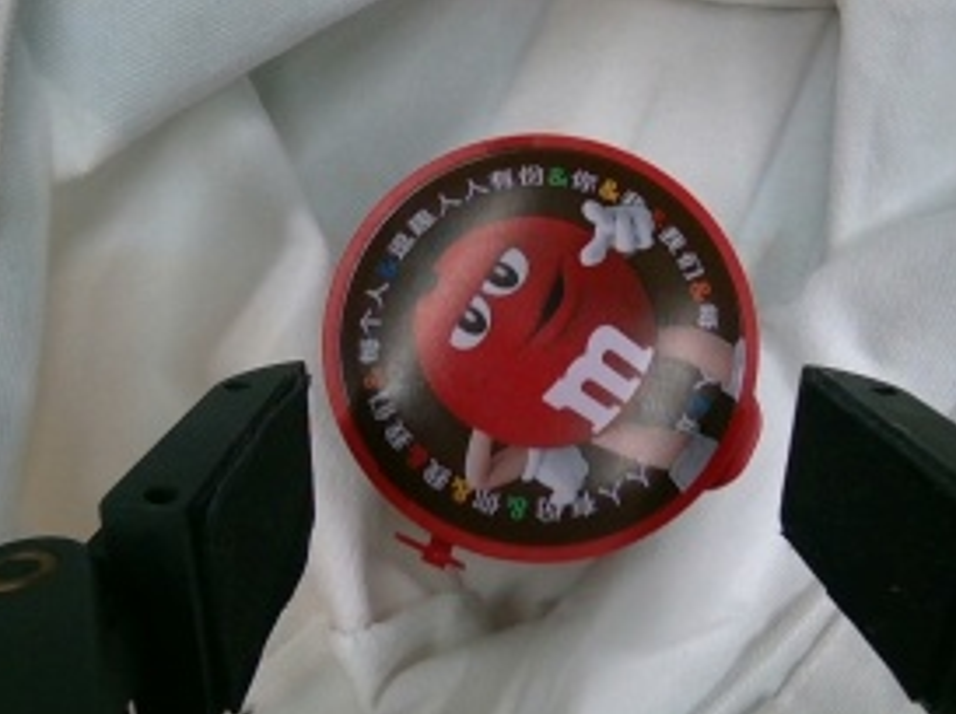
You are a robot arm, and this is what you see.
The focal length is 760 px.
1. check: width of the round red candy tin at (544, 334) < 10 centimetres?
Yep.
